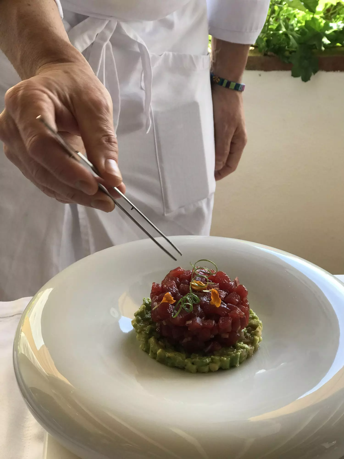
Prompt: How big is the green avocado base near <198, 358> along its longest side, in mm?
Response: Roughly 110 millimetres.

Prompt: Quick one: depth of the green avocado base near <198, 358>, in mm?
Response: Roughly 601 millimetres.

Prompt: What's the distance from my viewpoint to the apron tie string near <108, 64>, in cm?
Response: Roughly 80.2 centimetres.

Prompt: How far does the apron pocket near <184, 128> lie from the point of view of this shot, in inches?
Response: Roughly 34.2 inches.

